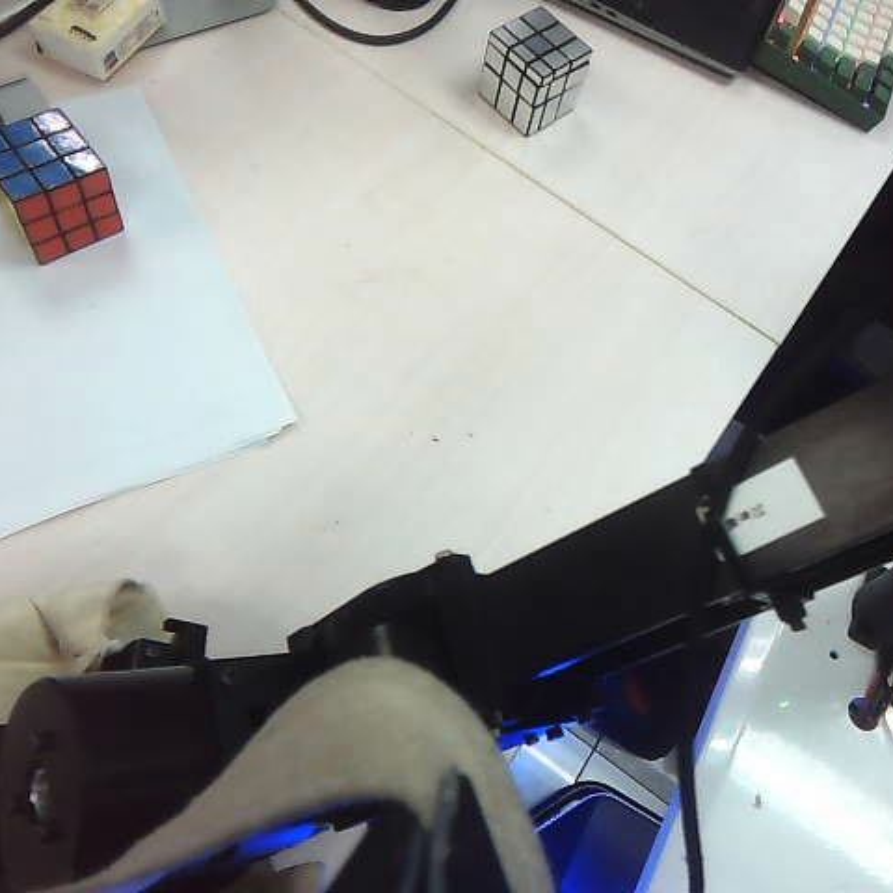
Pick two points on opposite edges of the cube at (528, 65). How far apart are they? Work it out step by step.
True span: about 8.6 cm
Edges: (491, 32), (573, 105)
Span in the image = sqrt((573 - 491)^2 + (105 - 32)^2) = 110 px
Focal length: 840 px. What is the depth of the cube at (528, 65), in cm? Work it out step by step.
Distance = focal length * true span / span in the image = 840 * 8.6 / 110 = 65.7 cm
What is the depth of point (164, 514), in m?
0.49
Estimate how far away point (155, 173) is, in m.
0.59
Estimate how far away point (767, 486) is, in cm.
21.1
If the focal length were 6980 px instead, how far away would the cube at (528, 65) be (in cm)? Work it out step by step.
Distance = focal length * true span / span in the image = 6980 * 8.6 / 110 = 545.7 cm
